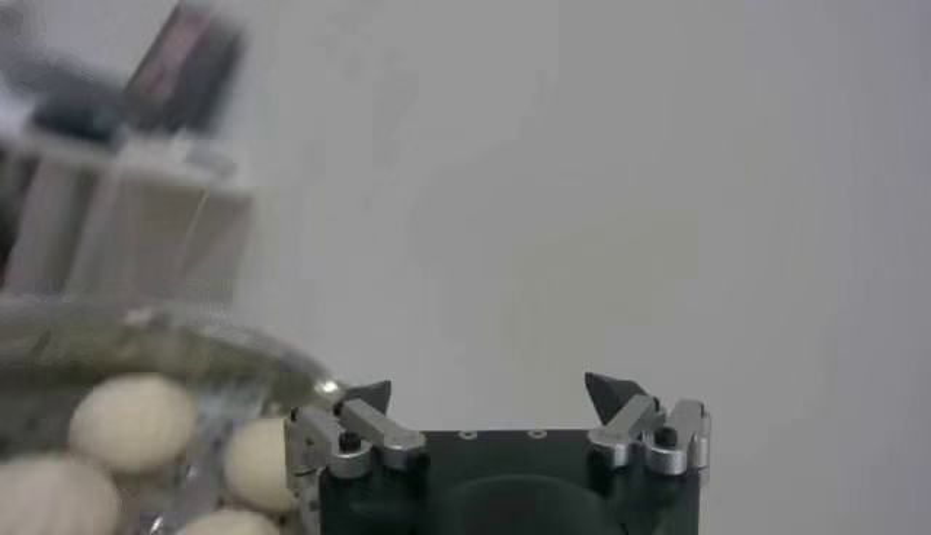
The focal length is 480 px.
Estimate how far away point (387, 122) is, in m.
0.700
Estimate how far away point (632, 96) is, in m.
0.502
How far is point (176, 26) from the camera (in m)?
1.053
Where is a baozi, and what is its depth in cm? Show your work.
Position in the image: (133, 423)
Endpoints: (132, 375), (132, 471)
Size in the image = 471 − 375 = 96 px
Physical size ≈ 6.8 cm
Distance from the camera = focal length × physical size / size in the image = 480 × 6.8 / 96 = 34.0 cm
